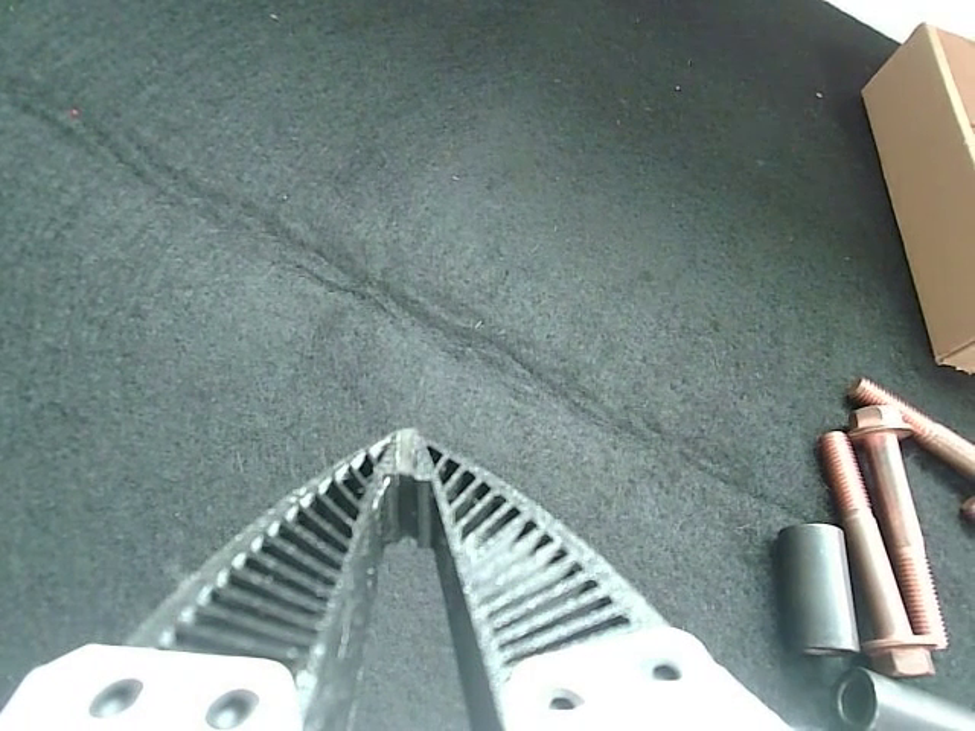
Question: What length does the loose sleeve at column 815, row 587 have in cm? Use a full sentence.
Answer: Judging from the image, the loose sleeve at column 815, row 587 is about 3.5 centimetres long.

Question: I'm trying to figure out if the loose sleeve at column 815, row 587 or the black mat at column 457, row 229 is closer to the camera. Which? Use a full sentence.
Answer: Looking at the loose sleeve at column 815, row 587 and the black mat at column 457, row 229, the camera sits closer to the loose sleeve.

